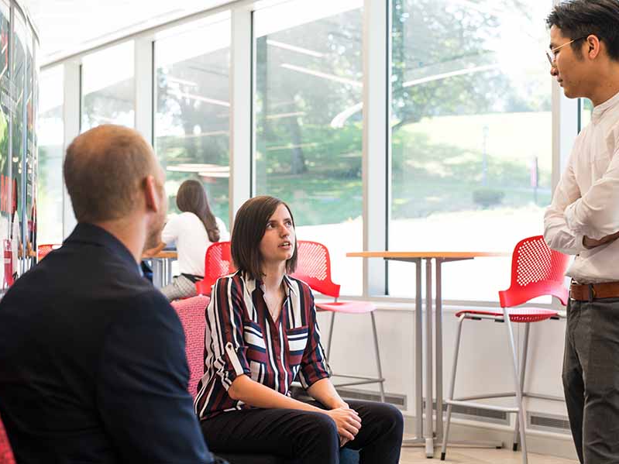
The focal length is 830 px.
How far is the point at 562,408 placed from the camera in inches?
183

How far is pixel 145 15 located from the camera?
7.82m

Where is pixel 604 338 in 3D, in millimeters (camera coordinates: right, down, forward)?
(737, 267, 2092)

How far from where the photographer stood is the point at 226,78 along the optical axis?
7628mm

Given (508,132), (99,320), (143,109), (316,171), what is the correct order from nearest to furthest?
(99,320) → (508,132) → (316,171) → (143,109)

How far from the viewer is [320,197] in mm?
6800

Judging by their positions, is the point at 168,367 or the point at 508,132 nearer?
the point at 168,367

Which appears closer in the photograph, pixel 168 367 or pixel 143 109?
pixel 168 367

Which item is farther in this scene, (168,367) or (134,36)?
(134,36)

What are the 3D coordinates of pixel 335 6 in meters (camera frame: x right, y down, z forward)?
(0.21, -1.83, 6.75)

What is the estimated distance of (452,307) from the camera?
5.33 meters

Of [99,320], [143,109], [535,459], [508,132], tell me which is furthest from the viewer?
[143,109]

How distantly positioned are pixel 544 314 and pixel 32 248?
2550 mm

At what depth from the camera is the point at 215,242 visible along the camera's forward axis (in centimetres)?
559

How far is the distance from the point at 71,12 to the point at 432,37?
11.5 feet

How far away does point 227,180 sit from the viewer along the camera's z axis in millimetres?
7569

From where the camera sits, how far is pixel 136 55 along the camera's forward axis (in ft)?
27.5

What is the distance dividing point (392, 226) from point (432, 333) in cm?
122

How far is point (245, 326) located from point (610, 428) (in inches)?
41.8

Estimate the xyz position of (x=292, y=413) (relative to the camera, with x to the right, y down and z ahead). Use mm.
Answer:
(-48, 514, 2359)

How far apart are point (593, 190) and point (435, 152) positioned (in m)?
4.00

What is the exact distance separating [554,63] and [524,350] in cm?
268

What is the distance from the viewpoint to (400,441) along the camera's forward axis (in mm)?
2521
